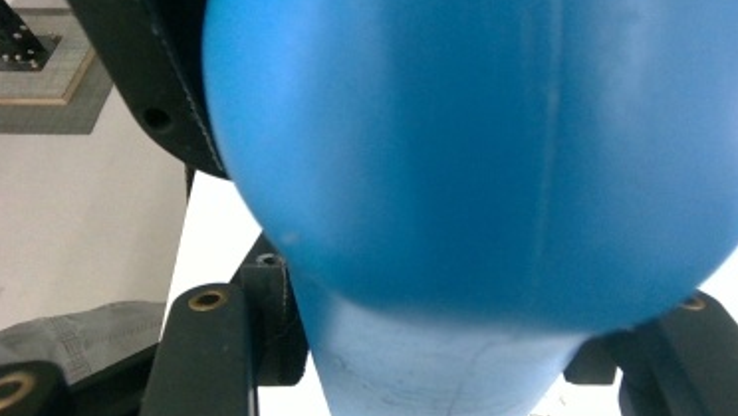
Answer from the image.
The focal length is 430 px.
please estimate depth for the point at (x=157, y=222)
a: 23.8 inches b: 43.0 inches c: 13.2 inches
Answer: b: 43.0 inches
distance camera the point at (x=532, y=371)
a: 3.9 inches b: 2.6 inches c: 1.1 inches d: 1.7 inches
Answer: b: 2.6 inches
Is the point at (x=78, y=224) located more distant from the camera compared to the point at (x=504, y=284)?
a: Yes b: No
Answer: a: Yes
how far apart the point at (x=191, y=365) and the point at (x=679, y=262)
a: 2.4 inches b: 4.5 inches
Answer: a: 2.4 inches
how far the point at (x=423, y=262) from the point at (x=78, y=224)
a: 50.4 inches b: 83.6 inches
Answer: a: 50.4 inches
Tell me the distance from the viewpoint to the point at (x=679, y=262).
a: 2.9 inches b: 1.8 inches
Answer: b: 1.8 inches
Give me the range from the camera to the point at (x=191, y=365).
a: 0.6 inches b: 2.4 inches c: 1.2 inches d: 4.5 inches
Answer: b: 2.4 inches
